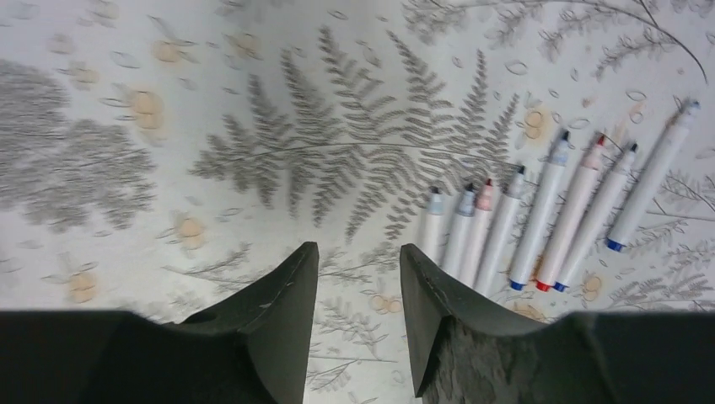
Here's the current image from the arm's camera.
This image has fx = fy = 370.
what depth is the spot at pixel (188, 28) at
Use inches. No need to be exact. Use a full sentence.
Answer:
The estimated depth of the spot at pixel (188, 28) from the camera is 6 inches.
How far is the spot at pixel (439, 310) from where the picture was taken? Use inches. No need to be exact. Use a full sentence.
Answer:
The distance between the lens and the spot at pixel (439, 310) is 3 inches.
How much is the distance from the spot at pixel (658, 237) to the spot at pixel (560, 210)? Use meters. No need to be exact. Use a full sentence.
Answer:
The distance of the spot at pixel (658, 237) from the spot at pixel (560, 210) is about 0.07 meters.
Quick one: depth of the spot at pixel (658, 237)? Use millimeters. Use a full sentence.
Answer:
Looking through the camera, the spot at pixel (658, 237) is about 211 millimeters away.
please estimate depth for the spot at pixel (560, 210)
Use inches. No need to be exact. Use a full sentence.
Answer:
The spot at pixel (560, 210) lies at roughly 8 inches from the camera.
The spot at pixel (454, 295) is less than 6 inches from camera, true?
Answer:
Yes.
